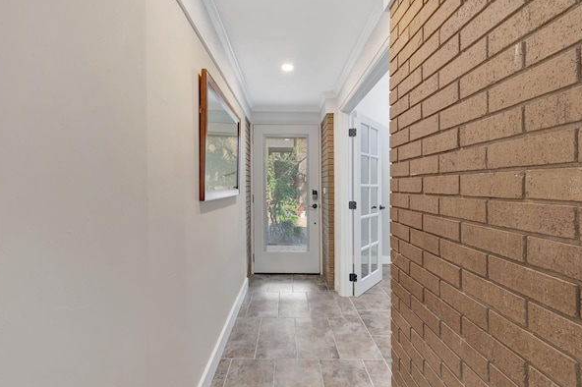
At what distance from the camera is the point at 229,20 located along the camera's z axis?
5.76 ft

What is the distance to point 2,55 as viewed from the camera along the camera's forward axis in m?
0.48

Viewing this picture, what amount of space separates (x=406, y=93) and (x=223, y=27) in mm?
1306

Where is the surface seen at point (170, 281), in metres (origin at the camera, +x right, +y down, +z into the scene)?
(-0.51, 0.37, 1.18)

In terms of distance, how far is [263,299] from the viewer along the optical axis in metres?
2.97

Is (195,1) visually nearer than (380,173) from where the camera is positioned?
Yes

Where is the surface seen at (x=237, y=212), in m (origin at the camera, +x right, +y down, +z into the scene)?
(-0.52, 0.18, 2.69)

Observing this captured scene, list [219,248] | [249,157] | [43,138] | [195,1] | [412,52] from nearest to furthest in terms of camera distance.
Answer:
[43,138] → [412,52] → [195,1] → [219,248] → [249,157]

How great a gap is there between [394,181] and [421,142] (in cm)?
31

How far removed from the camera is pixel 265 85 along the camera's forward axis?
289cm

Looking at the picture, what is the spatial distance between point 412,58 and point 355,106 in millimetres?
1702

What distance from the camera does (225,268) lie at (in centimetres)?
219

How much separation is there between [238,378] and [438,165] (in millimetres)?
1705

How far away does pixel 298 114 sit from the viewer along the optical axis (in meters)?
3.74

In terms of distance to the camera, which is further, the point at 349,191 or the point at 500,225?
the point at 349,191

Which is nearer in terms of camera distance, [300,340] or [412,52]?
[412,52]

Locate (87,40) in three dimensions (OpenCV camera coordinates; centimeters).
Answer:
(-51, -38, 67)

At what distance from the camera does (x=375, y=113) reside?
12.2 feet

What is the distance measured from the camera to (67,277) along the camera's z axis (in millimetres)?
634

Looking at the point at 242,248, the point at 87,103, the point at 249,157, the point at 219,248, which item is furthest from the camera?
the point at 249,157

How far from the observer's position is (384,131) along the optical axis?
4126 mm

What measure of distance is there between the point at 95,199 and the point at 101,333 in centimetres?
36

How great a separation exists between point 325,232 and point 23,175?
10.3 ft
